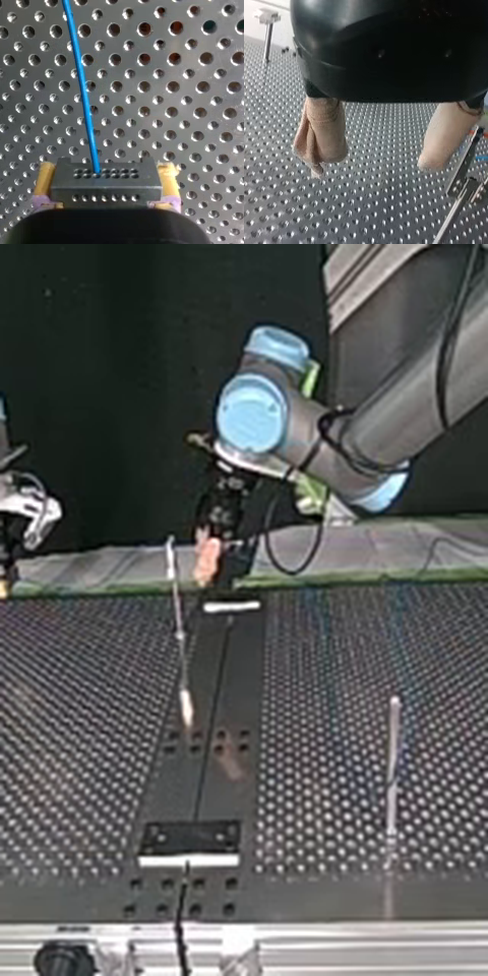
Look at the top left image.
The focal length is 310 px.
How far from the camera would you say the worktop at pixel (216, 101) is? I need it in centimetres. approximately 22.4 cm
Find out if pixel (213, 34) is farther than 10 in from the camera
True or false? false
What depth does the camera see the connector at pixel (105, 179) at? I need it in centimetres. approximately 11.0 cm
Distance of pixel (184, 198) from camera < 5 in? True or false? false
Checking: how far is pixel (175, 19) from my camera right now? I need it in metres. approximately 0.197 m
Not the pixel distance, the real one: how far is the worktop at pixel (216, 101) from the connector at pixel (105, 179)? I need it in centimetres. approximately 13.9 cm
